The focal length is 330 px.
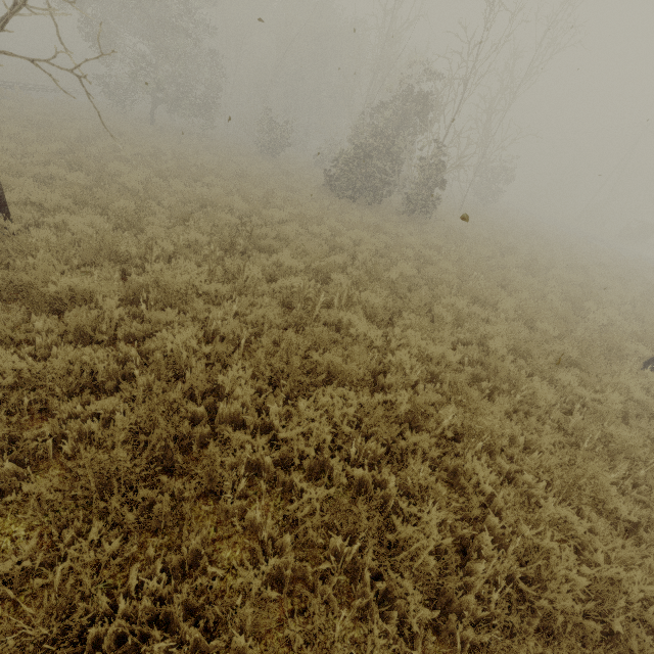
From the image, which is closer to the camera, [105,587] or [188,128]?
[105,587]

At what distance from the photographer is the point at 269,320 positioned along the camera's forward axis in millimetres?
5664

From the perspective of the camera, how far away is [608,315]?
1039 centimetres

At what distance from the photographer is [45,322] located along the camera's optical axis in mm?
4562

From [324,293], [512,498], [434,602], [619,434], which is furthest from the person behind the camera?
[324,293]

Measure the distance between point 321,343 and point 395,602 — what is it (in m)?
3.40

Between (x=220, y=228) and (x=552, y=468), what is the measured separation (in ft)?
27.7

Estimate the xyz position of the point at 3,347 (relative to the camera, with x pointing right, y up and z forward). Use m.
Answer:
(-3.85, -0.25, 3.89)

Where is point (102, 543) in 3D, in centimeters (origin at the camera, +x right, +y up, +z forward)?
(-177, -171, 258)

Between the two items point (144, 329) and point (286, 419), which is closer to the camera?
point (286, 419)

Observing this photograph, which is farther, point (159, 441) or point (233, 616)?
point (159, 441)

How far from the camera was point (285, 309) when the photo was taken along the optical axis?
6.77m

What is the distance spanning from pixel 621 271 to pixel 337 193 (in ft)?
49.9

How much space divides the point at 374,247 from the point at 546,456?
743cm

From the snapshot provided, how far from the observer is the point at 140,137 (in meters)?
19.3

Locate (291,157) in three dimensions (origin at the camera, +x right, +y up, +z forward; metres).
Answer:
(-3.03, 14.53, 28.09)

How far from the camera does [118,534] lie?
273cm

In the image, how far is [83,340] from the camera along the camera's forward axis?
445 centimetres

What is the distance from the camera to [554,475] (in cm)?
402

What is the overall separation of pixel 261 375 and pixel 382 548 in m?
2.45

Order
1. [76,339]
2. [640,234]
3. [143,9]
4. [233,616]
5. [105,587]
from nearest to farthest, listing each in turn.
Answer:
[233,616], [105,587], [76,339], [143,9], [640,234]
